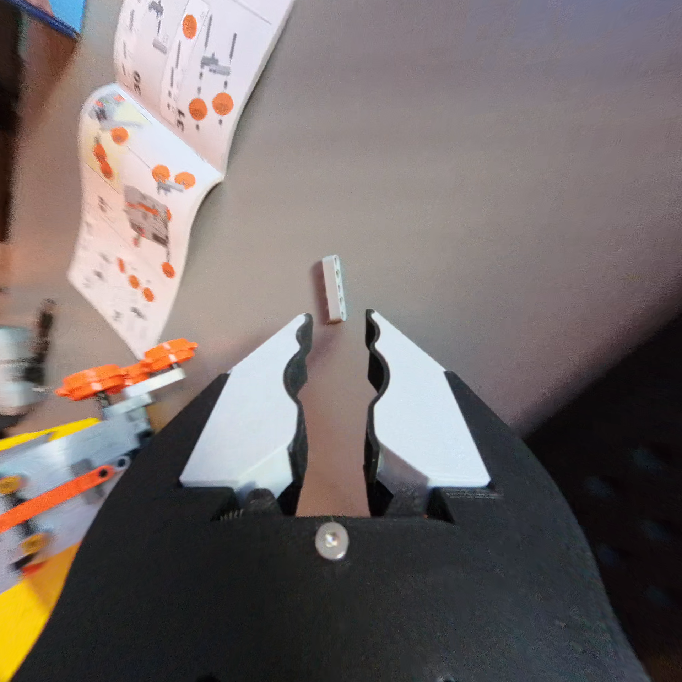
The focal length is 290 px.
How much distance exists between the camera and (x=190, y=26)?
0.585 feet

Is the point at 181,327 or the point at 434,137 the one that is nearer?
the point at 434,137

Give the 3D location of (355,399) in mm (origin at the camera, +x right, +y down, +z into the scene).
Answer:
(10, 38, 187)

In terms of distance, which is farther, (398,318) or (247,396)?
(398,318)

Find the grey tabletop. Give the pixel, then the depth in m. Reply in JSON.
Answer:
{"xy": [480, 184], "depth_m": 0.138}

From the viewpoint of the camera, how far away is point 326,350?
0.19 meters

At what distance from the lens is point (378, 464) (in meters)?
0.07

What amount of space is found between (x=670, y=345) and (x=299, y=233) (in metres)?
0.18

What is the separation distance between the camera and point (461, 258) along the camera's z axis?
14.7cm

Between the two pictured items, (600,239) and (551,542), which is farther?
(600,239)

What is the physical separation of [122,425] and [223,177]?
0.582ft

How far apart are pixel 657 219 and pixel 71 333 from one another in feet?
1.52

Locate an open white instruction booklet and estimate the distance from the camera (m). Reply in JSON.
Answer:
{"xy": [155, 177], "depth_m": 0.200}

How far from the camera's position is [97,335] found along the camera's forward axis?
0.29 m

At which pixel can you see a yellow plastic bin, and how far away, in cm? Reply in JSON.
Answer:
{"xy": [22, 605], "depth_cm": 31.0}

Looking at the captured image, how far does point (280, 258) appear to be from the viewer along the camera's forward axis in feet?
0.62

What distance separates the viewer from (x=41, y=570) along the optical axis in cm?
17.1

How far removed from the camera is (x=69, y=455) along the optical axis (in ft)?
0.53

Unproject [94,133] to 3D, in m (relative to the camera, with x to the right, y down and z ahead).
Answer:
(-0.184, -0.155, 0.214)

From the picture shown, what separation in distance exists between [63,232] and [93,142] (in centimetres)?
11.7
